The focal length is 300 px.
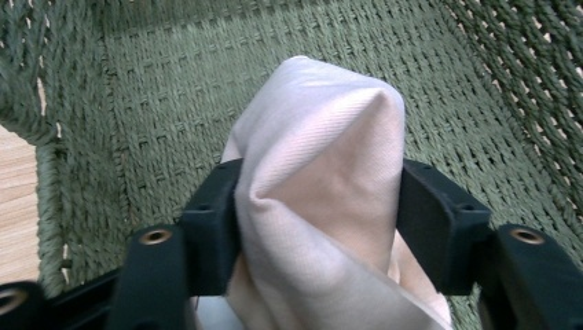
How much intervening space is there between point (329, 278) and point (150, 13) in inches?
8.76

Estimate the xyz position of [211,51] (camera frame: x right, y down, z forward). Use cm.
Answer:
(-5.6, -7.8, 20.5)

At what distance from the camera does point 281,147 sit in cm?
7.8

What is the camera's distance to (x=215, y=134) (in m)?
0.185

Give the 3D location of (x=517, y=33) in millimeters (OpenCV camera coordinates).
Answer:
(138, -81, 181)

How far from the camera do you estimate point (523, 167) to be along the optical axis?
188 mm

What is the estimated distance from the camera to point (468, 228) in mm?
70

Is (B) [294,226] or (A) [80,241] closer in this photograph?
(B) [294,226]

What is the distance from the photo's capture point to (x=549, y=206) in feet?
0.590

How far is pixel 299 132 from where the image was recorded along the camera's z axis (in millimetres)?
78

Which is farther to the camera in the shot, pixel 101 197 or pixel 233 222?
pixel 101 197

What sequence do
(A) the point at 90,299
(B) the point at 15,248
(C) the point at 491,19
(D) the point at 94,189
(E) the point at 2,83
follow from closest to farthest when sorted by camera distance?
(A) the point at 90,299 → (E) the point at 2,83 → (D) the point at 94,189 → (B) the point at 15,248 → (C) the point at 491,19

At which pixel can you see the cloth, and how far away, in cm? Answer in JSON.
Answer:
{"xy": [323, 179], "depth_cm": 9.0}

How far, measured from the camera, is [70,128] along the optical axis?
0.126 m

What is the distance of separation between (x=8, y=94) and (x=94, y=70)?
0.303 feet

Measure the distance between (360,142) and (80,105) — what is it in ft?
0.446

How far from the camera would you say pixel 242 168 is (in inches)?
3.53

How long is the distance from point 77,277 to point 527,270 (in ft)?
0.427
